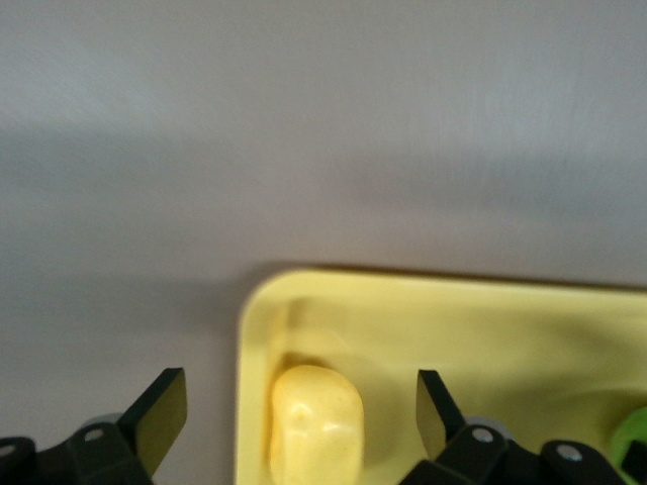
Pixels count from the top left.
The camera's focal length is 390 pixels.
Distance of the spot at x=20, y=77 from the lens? Along the camera's viewing axis, the spot at x=20, y=77 is 8.3 inches out.
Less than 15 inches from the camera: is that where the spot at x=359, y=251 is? Yes
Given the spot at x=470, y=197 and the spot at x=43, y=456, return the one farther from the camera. Comparing the spot at x=43, y=456 and the spot at x=470, y=197, the more distant object is the spot at x=470, y=197.
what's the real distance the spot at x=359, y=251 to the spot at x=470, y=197 In the real scene, the spot at x=359, y=251 and the spot at x=470, y=197 are separated by 2.8 inches, point to point.
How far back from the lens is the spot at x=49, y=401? From where the picture was taken, the spot at x=49, y=401 is about 10.2 inches away.
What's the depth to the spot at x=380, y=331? Measured from the camera, the spot at x=380, y=331 is 9.6 inches away.
